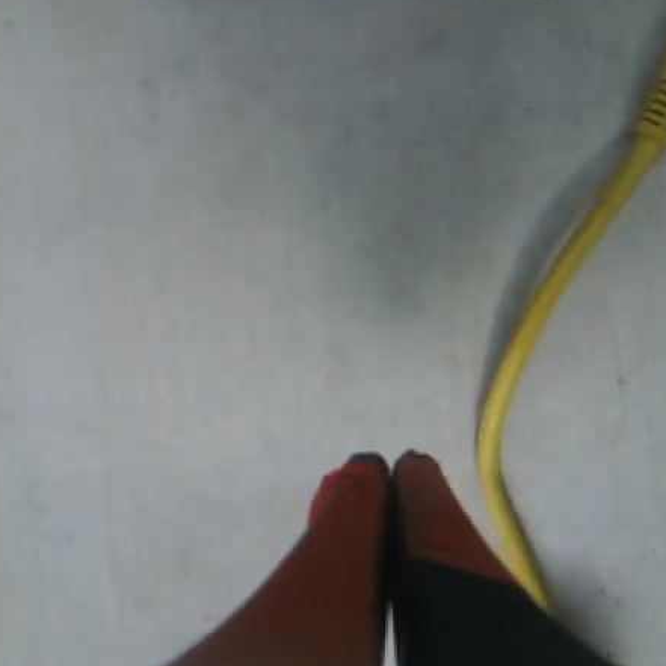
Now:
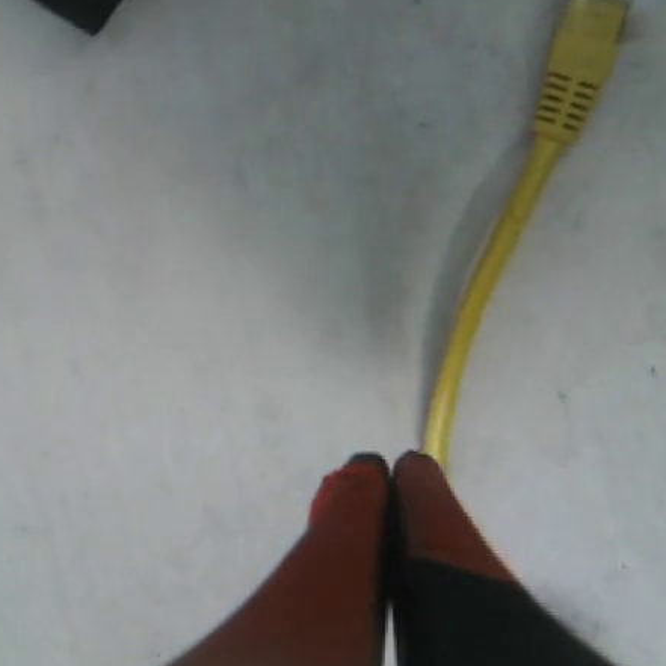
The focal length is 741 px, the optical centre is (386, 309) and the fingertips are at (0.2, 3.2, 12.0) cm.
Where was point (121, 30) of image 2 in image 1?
out of view
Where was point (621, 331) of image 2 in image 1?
out of view
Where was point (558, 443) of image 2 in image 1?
[610, 425]
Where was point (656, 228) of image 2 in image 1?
out of view
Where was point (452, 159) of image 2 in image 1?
[552, 146]
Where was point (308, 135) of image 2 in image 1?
[416, 106]
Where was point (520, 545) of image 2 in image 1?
[558, 519]
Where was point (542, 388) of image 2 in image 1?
[604, 372]
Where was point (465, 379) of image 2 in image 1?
[531, 361]
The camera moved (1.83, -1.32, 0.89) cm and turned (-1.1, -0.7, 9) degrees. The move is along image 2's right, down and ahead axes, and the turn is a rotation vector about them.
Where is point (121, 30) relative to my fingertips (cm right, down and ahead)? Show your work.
In image 1: out of view, so can't triangulate
Depth ≈ 15.4 cm
Right of the camera = (x - centre x) × depth / focal length = (121 - 386) × 15.4 / 741 = -5.5 cm
Down from the camera = (y - centre y) × depth / focal length = (30 - 309) × 15.4 / 741 = -5.8 cm
Offset = (right, down, depth) - fingertips = (-5.5, -5.8, 15.4) - (0.2, 3.2, 12.0) = (-5.7, -9.0, 3.4) cm
Between the fingers? no
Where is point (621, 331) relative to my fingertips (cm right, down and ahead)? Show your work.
In image 1: out of view, so can't triangulate
Depth ≈ 14.9 cm
Right of the camera = (x - centre x) × depth / focal length = (621 - 386) × 14.9 / 741 = 4.7 cm
Down from the camera = (y - centre y) × depth / focal length = (331 - 309) × 14.9 / 741 = 0.4 cm
Offset = (right, down, depth) - fingertips = (4.7, 0.4, 14.9) - (0.2, 3.2, 12.0) = (4.5, -2.8, 2.9) cm
Between the fingers? no
